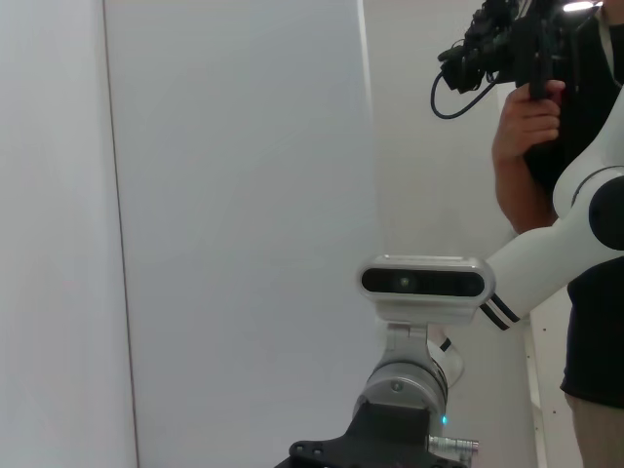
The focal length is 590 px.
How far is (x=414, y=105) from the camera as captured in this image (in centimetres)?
152.8

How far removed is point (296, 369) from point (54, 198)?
0.388 metres

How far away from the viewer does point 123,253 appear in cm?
87.5

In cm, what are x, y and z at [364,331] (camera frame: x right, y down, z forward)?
(8.0, 13.1, 81.5)

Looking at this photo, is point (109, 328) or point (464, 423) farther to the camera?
point (464, 423)

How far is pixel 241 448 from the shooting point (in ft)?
2.752

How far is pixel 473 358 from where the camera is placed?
143.8 centimetres

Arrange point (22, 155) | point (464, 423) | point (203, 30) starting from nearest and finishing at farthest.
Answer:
1. point (22, 155)
2. point (203, 30)
3. point (464, 423)

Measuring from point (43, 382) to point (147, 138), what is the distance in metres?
0.369

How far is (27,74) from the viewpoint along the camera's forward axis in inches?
28.11

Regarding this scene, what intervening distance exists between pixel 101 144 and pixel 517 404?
3.651 ft

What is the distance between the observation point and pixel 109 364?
81.7cm

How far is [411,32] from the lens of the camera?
5.061 feet

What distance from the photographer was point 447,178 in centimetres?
150.9

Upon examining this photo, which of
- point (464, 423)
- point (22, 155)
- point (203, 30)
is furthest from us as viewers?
point (464, 423)

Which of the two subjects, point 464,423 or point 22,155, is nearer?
point 22,155

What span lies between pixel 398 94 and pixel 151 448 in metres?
1.060

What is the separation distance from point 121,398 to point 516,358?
0.971 meters

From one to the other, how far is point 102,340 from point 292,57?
18.46 inches

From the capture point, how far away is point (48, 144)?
2.421 ft

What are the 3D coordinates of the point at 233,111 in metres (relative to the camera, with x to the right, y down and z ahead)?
(-0.103, -0.179, 0.849)

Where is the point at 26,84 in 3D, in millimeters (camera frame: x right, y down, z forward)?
(-330, -180, 710)

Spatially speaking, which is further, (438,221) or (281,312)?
(438,221)
